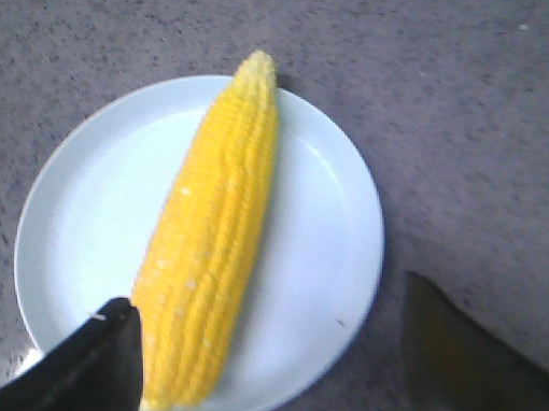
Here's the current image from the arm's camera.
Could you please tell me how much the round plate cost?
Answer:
Can't tell from the photo.
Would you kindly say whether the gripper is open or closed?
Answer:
It is open.
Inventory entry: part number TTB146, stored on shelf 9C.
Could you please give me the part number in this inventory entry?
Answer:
TTB146
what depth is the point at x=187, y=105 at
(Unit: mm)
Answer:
294
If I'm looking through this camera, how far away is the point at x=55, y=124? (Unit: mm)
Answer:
308
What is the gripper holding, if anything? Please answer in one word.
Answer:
Nothing
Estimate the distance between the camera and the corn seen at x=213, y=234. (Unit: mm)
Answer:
235
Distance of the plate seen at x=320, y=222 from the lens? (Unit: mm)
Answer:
279
